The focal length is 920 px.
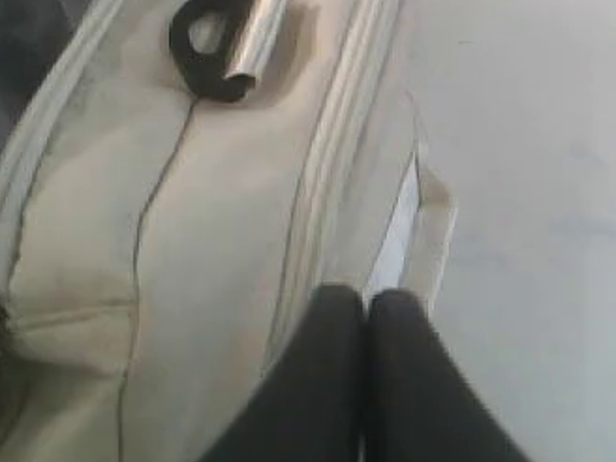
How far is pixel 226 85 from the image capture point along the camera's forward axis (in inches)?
10.96

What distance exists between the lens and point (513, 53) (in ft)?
1.75

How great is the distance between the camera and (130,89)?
0.28m

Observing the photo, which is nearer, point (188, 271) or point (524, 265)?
point (188, 271)

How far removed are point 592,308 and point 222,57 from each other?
0.25 meters

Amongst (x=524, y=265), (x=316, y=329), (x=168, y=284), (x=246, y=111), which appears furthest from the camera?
(x=524, y=265)

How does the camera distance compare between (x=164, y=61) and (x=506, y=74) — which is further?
(x=506, y=74)

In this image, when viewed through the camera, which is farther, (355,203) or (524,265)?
(524,265)

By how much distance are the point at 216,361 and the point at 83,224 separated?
4.8 cm

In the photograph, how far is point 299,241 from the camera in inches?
10.00

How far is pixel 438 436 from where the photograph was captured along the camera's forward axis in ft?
0.28

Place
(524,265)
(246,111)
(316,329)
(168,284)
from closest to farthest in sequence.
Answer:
(316,329)
(168,284)
(246,111)
(524,265)

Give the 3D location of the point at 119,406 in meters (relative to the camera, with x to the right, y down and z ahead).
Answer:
(-0.045, 0.041, 0.232)

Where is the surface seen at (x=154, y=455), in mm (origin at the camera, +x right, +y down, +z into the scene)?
(-38, 55, 245)

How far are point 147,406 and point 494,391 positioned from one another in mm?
223

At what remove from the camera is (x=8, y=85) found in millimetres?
290

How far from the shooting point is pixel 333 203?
0.26 m

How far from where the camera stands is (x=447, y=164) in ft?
1.59

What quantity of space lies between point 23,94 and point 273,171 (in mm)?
84

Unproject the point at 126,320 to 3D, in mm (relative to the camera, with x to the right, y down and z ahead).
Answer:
(-43, 21, 227)

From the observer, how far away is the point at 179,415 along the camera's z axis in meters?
0.24
